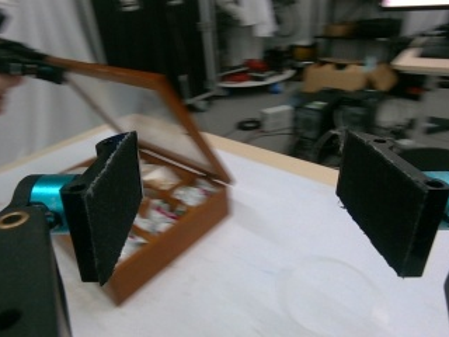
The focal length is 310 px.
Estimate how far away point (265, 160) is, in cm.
59.4
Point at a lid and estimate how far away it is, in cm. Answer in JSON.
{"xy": [155, 115], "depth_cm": 36.8}
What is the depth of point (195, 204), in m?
0.397
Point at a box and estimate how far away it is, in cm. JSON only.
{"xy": [347, 77], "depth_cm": 238.4}
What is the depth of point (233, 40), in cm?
313.1
